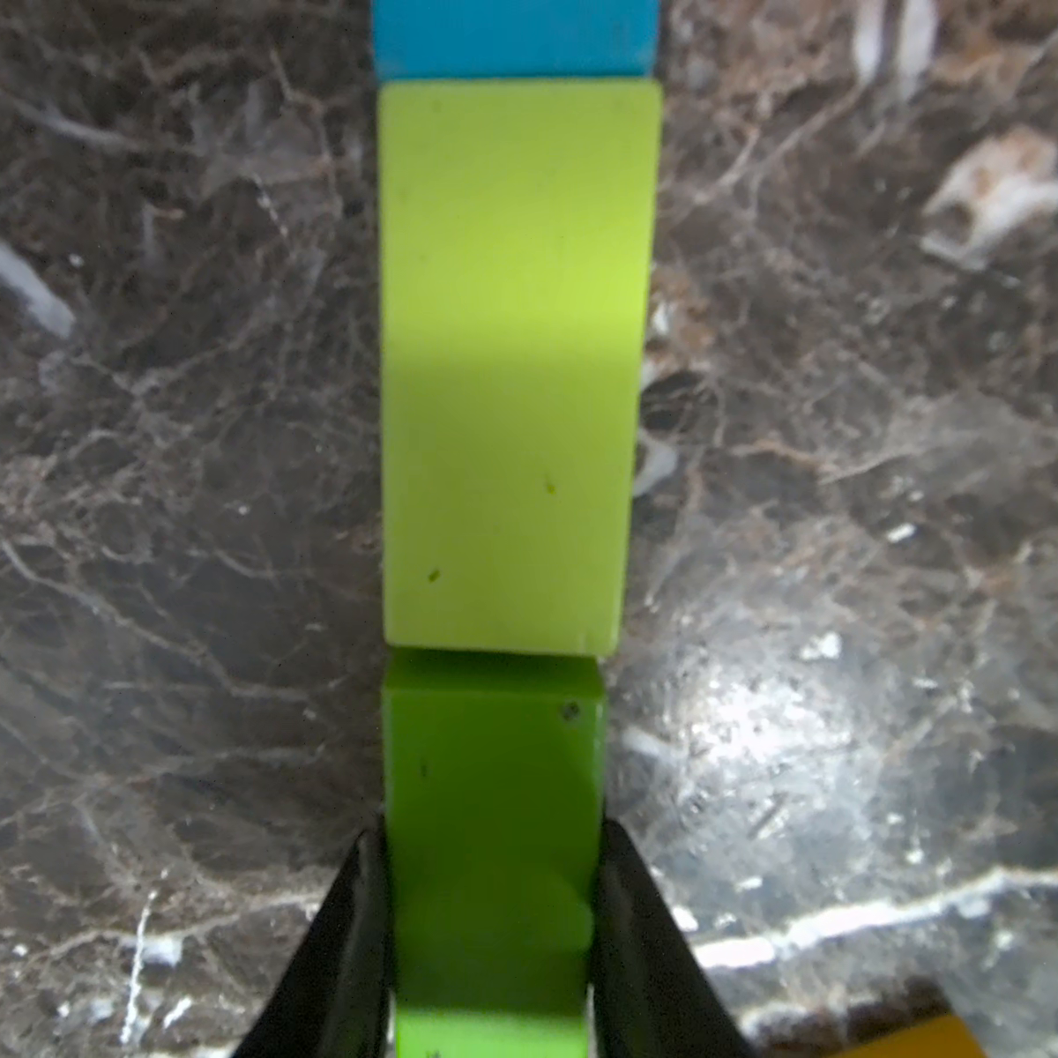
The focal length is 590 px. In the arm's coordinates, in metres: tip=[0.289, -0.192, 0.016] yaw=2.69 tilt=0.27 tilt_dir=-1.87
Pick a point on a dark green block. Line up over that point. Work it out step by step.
Dark green block: at (490, 733)
Going straight down, the gripper lands at: (479, 848)
Offset right in the picture ≈ 0.003 m
Offset up in the picture ≈ 0.027 m
Picture right, in the arm's axes = (cos(yaw), sin(yaw)) = (cos(2.69), sin(2.69)) = (-0.900, 0.436)
Picture up, in the arm's axes = (-sin(yaw), cos(yaw)) = (-0.436, -0.900)
Move = offset right × picture right + offset up × picture up = 0.003 × (-0.900, 0.436) + 0.027 × (-0.436, -0.900) = (-0.014, -0.023) m
Goal = tip + move = (0.289, -0.192) + (-0.014, -0.023) = (0.275, -0.215) m
Distance to move = √((-0.014)² + (-0.023)²) = 0.027 m
Lined up before moving (within 0.02 m)? 0.027 ≥ 0.02, so no
